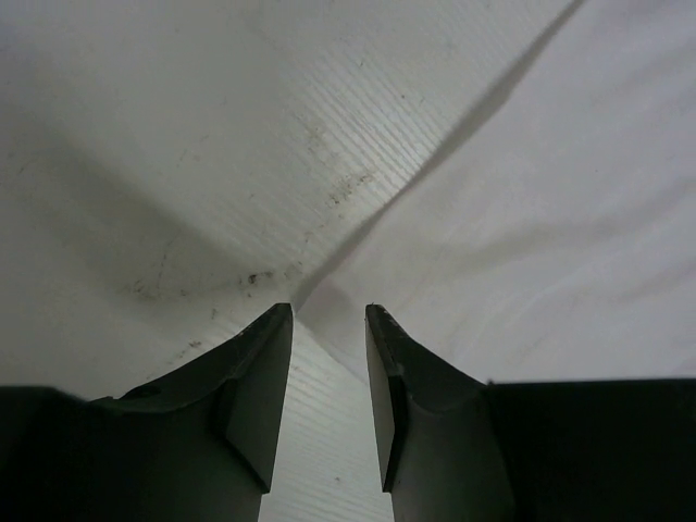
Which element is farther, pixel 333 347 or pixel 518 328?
pixel 518 328

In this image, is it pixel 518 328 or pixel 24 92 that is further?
pixel 518 328

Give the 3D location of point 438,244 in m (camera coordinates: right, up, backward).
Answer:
(0.042, 0.010, -0.180)

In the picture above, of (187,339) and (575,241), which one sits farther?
(575,241)

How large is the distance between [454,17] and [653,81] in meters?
0.11

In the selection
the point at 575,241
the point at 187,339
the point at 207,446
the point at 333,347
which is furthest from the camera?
the point at 575,241

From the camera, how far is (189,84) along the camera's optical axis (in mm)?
135

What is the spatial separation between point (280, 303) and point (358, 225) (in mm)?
43

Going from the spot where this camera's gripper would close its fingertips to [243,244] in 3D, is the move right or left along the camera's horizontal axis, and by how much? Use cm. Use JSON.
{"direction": "left", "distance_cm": 3.1}

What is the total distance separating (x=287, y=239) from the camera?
0.524 ft

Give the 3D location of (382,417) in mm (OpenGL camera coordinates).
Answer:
(10, -37, -103)

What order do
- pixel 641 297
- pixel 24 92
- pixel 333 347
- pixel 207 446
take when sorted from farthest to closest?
1. pixel 641 297
2. pixel 333 347
3. pixel 24 92
4. pixel 207 446

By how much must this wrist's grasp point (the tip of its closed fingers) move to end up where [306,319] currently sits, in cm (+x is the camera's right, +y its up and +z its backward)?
(-0.9, -0.5, -2.3)

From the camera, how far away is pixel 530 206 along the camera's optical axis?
189 millimetres

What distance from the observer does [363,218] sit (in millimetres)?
166

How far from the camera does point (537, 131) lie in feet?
0.59

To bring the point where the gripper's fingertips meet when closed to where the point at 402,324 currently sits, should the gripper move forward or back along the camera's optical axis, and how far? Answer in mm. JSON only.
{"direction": "forward", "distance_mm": 38}

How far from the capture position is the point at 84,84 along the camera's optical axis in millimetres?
126

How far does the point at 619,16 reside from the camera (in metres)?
0.17

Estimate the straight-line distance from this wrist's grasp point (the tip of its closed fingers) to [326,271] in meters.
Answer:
0.02

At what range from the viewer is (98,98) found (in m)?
0.13

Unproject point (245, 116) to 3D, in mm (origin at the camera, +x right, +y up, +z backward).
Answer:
(-32, 51, -142)

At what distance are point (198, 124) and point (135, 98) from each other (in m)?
0.02

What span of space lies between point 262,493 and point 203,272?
0.08 meters

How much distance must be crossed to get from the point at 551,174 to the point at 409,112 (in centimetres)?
7.6

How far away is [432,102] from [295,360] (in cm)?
11.6

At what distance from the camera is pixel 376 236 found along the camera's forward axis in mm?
171
